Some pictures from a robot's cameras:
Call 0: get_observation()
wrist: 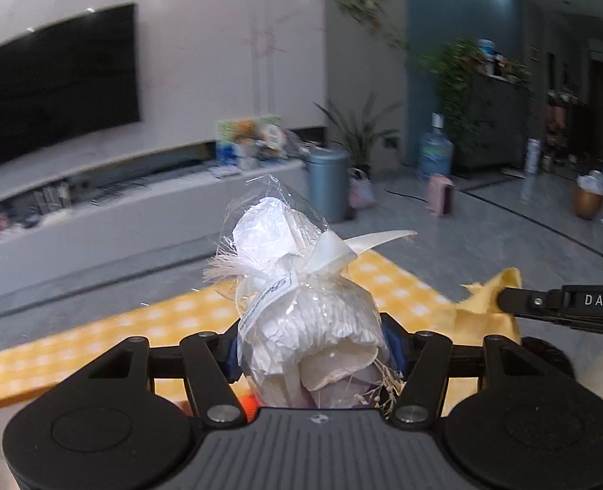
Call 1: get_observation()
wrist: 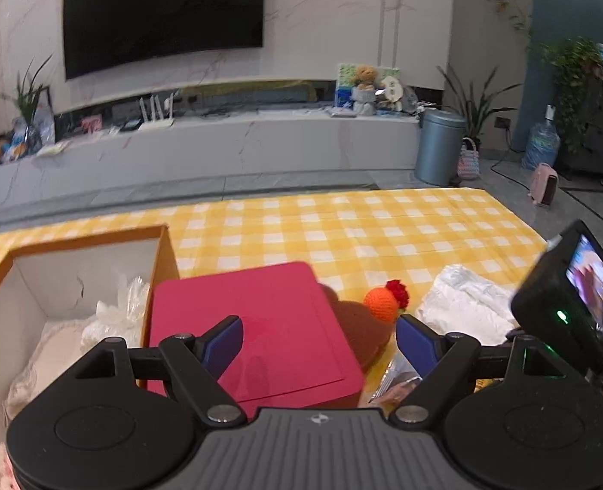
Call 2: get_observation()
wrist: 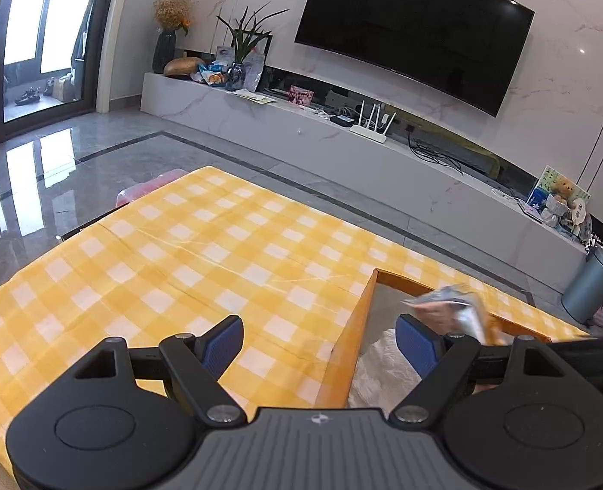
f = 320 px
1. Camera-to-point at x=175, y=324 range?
31 centimeters, roughly.
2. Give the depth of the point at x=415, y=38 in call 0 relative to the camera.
Depth: 206 centimeters.
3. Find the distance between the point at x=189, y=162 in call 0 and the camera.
It's roughly 180 centimeters from the lens.
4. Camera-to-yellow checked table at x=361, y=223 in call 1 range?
The camera is 51 centimeters from the yellow checked table at x=361, y=223 in call 1.
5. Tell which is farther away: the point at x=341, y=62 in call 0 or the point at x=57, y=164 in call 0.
The point at x=341, y=62 in call 0, by depth.
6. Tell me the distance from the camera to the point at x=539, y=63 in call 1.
I'd say 168 centimeters.
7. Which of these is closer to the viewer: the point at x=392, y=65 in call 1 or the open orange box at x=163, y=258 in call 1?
The open orange box at x=163, y=258 in call 1 is nearer the lens.
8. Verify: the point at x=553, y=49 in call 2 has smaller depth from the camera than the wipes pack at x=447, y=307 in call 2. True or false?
False
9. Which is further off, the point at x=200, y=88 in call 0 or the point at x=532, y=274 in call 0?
The more distant is the point at x=200, y=88 in call 0.
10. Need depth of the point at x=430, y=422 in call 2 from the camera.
Depth: 6 centimeters.
